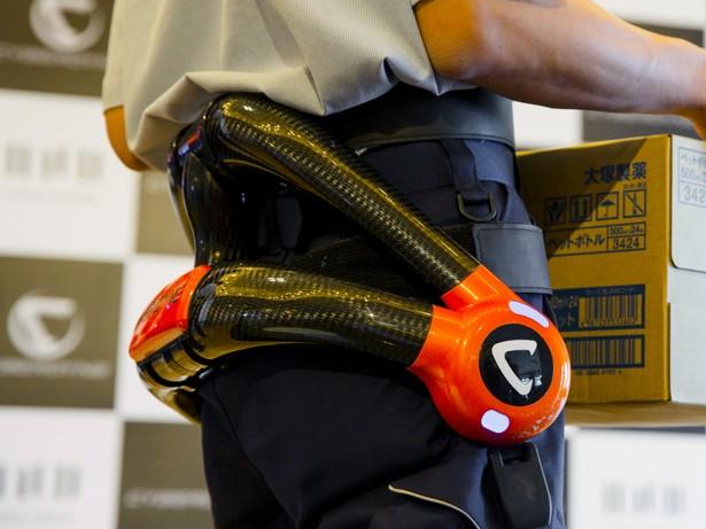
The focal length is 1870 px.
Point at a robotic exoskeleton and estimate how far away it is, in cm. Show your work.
Location: (302, 305)
Edges: (175, 199), (567, 391)
Span in pixels = sqrt((567 - 175)^2 + (391 - 199)^2) = 436 px
True span ≈ 41.0 cm
Distance from the camera = focal length * true span / span in pixels = 1870 * 41.0 / 436 = 175.8 cm
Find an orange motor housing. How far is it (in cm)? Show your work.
Location: (494, 363)
Edges: (459, 285), (528, 438)
Span in pixels = sqrt((528 - 459)^2 + (438 - 285)^2) = 168 px
True span ≈ 15.5 cm
Distance from the camera = focal length * true span / span in pixels = 1870 * 15.5 / 168 = 172.5 cm
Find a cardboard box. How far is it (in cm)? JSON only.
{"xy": [691, 287], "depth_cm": 204.4}
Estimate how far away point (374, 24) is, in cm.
180.4
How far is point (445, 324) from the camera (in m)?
1.723
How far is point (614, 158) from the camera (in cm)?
208.0
